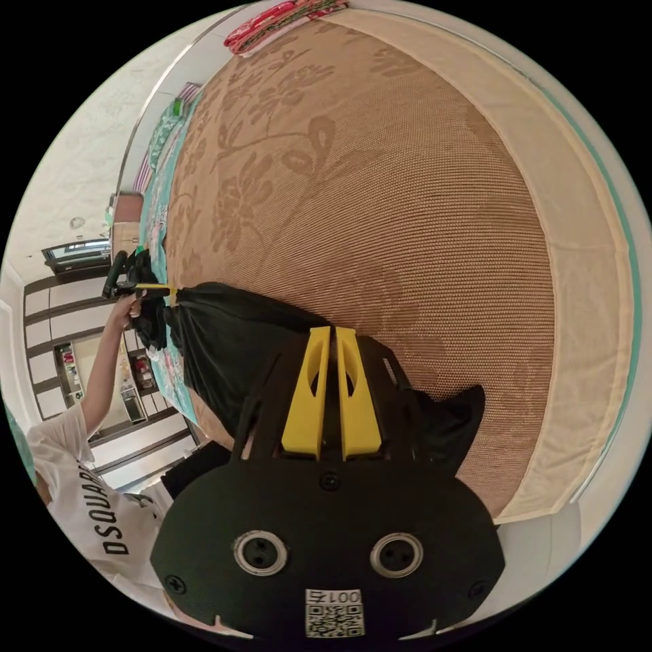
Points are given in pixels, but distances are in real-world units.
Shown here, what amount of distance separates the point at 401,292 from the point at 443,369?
0.228ft

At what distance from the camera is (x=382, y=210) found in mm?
134

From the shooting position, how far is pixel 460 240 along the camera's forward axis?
4.23 inches

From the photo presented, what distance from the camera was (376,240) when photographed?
5.64 inches

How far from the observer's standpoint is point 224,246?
0.887 feet

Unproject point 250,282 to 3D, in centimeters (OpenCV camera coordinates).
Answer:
(-10.7, -6.8, 24.6)

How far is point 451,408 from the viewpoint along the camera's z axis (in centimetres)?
12.1

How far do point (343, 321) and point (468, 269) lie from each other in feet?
0.37

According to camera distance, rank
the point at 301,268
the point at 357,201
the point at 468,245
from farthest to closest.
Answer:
the point at 301,268 → the point at 357,201 → the point at 468,245

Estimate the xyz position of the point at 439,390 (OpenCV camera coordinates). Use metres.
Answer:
(0.091, 0.047, 0.136)

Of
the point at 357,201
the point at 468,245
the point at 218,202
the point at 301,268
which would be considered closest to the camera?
the point at 468,245

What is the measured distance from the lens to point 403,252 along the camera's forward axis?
133 millimetres

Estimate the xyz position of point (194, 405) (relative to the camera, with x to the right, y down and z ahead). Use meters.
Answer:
(-0.444, 0.244, 0.516)

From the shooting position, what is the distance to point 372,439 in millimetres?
61

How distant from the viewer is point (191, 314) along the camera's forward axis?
1.126ft

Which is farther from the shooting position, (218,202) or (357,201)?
(218,202)

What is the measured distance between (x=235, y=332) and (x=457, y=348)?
0.27 m

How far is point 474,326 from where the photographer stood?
0.373 ft

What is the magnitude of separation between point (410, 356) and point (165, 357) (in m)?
0.97

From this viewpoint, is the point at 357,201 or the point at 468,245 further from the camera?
the point at 357,201

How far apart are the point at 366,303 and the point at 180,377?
2.379 feet

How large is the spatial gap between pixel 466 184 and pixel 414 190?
0.04 metres
